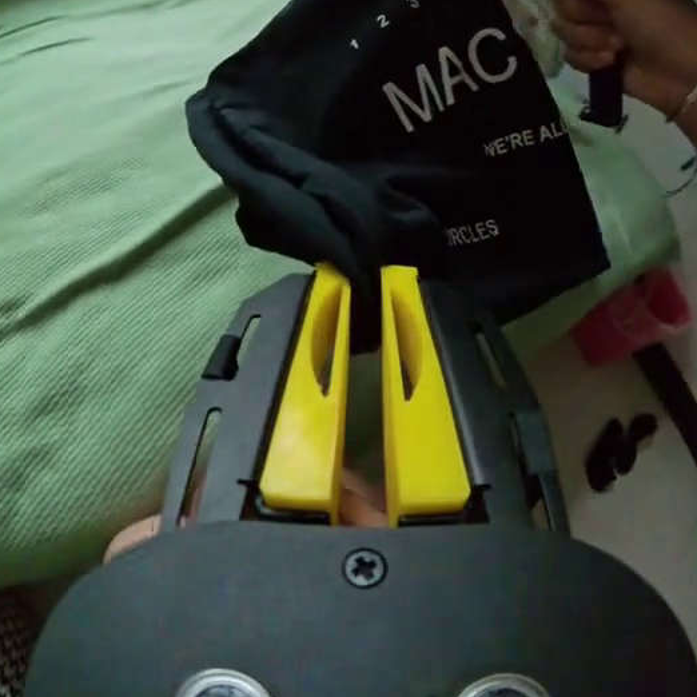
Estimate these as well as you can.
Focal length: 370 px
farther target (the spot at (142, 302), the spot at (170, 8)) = spot at (170, 8)
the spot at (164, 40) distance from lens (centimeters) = 73.3
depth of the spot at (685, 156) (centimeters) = 90.0
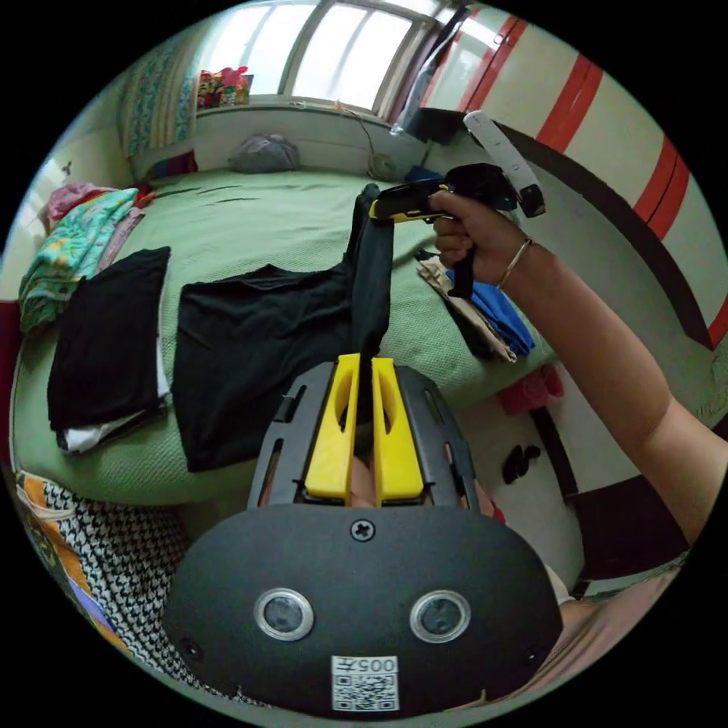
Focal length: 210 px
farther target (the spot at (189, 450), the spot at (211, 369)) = spot at (211, 369)
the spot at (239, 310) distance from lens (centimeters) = 46.3
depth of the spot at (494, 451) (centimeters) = 131.7
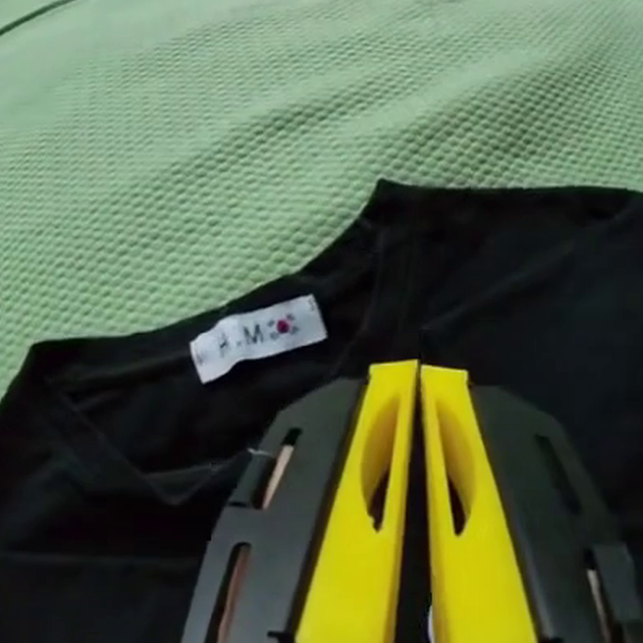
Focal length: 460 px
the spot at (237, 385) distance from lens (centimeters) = 27.7
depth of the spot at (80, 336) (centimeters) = 30.7
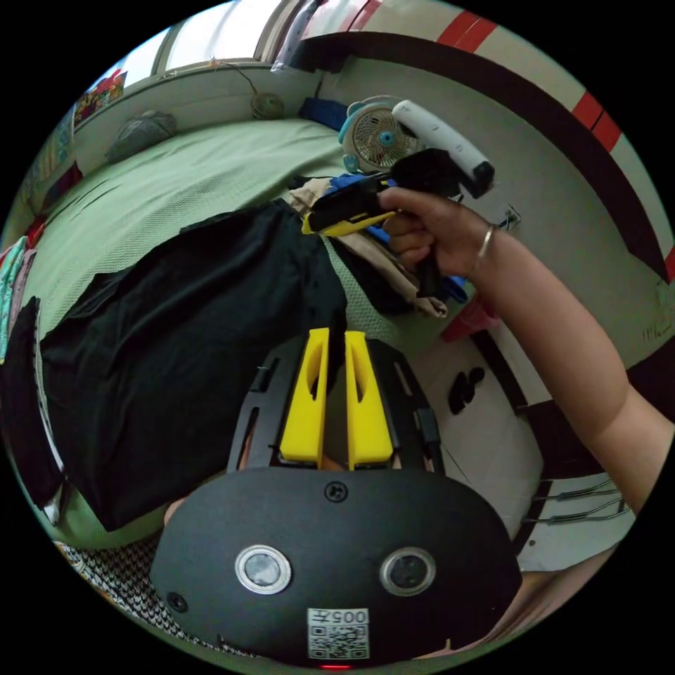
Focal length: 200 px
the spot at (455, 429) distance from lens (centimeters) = 119.9
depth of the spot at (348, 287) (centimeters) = 40.3
